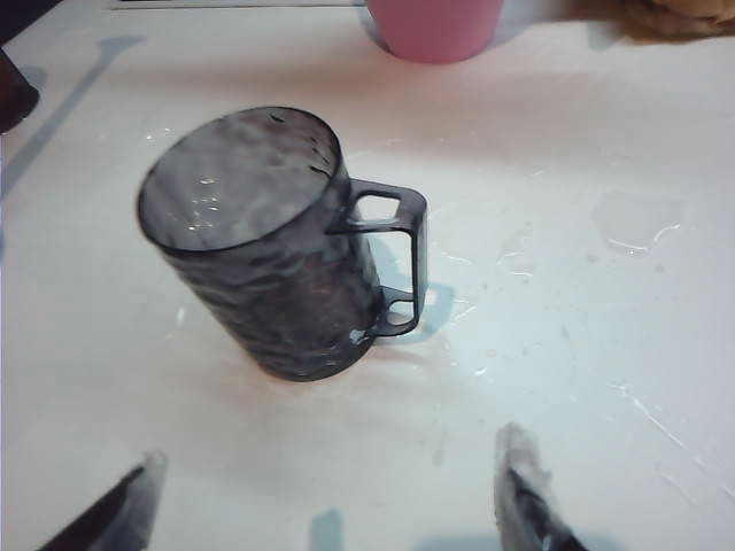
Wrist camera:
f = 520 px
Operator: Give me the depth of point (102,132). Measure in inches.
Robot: ~16.5 in.
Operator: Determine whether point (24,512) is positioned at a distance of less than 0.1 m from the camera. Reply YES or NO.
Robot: NO.
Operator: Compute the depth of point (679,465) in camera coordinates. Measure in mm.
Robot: ~188 mm.
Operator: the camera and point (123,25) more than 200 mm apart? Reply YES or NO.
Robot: YES.
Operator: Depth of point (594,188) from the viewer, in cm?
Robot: ~27.9 cm.
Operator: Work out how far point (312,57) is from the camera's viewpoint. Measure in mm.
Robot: ~425 mm.
